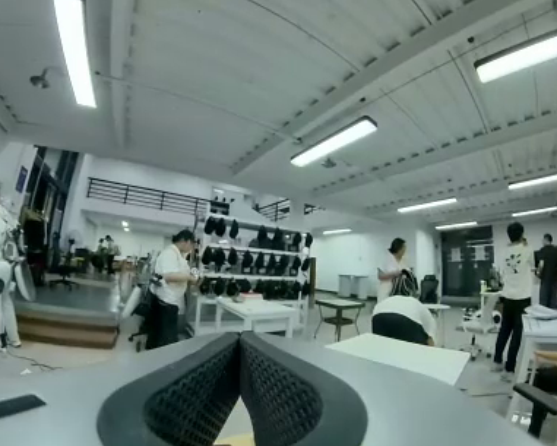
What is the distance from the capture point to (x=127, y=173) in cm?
432.8

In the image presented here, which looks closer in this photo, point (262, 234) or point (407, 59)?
point (407, 59)

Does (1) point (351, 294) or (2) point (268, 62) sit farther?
(1) point (351, 294)

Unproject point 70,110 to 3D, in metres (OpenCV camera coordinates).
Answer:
(-2.687, -1.526, 1.992)

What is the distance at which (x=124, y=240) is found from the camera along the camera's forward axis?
15.490ft

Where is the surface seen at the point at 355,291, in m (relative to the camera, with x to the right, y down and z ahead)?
(1.865, 1.621, 5.122)

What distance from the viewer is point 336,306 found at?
10.794 feet

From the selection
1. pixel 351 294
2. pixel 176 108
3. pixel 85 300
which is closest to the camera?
pixel 176 108

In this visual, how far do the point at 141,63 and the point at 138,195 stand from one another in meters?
3.588

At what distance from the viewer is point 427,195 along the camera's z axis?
179.38 inches

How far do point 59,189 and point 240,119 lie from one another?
5.422 m

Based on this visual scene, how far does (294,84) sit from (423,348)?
7.710 feet

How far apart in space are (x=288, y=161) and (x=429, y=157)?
2.184 metres

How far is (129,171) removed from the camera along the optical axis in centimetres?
433.7

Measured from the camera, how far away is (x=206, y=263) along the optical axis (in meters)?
2.892

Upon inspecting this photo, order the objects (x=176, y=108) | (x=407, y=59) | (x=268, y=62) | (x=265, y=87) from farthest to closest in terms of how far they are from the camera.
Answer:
(x=176, y=108)
(x=265, y=87)
(x=268, y=62)
(x=407, y=59)

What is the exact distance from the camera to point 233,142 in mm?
3085

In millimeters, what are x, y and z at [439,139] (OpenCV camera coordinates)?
(2222, -1119, 2668)

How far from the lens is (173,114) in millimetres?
2381

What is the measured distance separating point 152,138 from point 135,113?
60.5 centimetres

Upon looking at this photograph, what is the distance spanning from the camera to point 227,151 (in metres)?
3.340

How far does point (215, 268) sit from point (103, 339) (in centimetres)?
172.7
